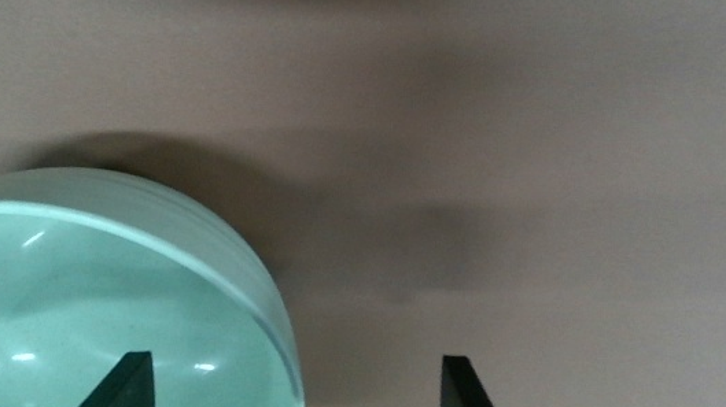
the small pale mint-green bowl near (41, 274) lateral side vs the fingertips: left
the small pale mint-green bowl near (41, 274) distance along gripper axis (inches): 1.0
Image-frame vertical shift to point the gripper at the small pale mint-green bowl near (41, 274): up
